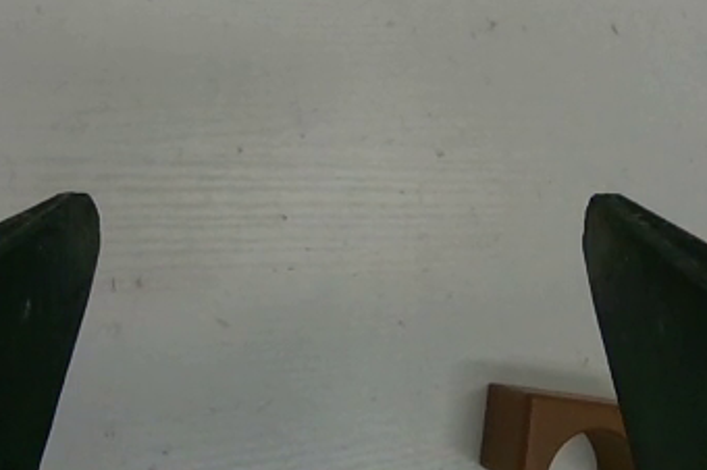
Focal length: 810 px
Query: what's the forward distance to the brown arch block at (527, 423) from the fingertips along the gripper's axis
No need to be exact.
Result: 2 cm
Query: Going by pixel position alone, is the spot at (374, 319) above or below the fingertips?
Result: below
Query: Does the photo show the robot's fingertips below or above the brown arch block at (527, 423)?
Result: above
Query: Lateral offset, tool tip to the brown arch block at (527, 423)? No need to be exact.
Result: right by 6 cm
